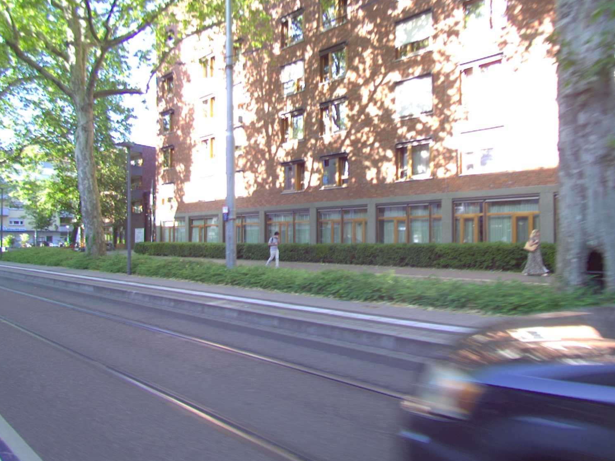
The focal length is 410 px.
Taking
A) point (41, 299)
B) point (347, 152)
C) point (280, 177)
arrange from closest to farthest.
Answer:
point (41, 299)
point (347, 152)
point (280, 177)

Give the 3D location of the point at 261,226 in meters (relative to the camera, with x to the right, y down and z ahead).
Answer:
(-3.01, -0.26, 27.37)

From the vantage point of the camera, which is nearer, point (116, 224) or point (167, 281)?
point (167, 281)

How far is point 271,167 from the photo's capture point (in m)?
26.8

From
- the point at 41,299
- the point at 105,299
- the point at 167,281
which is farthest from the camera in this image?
the point at 167,281

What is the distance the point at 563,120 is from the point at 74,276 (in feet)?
50.0

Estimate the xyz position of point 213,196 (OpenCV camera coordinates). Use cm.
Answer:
(-705, -250, 3093)

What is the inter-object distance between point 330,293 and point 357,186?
14.4 m

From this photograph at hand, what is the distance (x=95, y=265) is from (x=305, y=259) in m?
10.1

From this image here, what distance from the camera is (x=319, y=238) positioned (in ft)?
80.5

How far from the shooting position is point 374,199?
852 inches

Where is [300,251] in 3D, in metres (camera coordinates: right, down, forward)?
(-0.37, 1.13, 22.58)

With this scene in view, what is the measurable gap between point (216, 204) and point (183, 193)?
181 inches

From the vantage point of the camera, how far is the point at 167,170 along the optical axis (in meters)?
35.3

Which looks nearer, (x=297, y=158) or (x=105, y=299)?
(x=105, y=299)

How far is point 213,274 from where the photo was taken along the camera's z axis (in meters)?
11.5

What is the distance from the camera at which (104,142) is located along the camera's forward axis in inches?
1550

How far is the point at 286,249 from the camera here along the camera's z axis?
2322 centimetres

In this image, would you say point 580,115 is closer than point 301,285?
Yes

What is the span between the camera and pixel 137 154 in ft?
177

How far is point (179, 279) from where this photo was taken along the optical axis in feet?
41.3

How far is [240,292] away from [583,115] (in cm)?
742

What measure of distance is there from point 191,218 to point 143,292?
24174 mm
